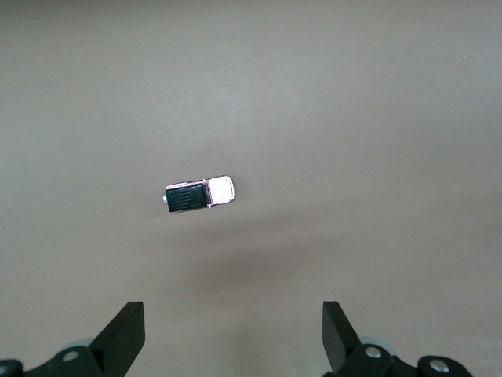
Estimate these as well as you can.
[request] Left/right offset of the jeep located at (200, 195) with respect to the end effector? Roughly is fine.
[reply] 0.09 m to the left, more or less.
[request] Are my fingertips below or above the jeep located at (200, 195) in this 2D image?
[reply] In the 2D image, the fingertips are below the jeep located at (200, 195).
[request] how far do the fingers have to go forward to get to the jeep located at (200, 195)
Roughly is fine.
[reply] 0.39 m or so.
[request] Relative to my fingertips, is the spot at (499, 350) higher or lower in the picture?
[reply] In the picture, the spot at (499, 350) appears lower than the fingertips.
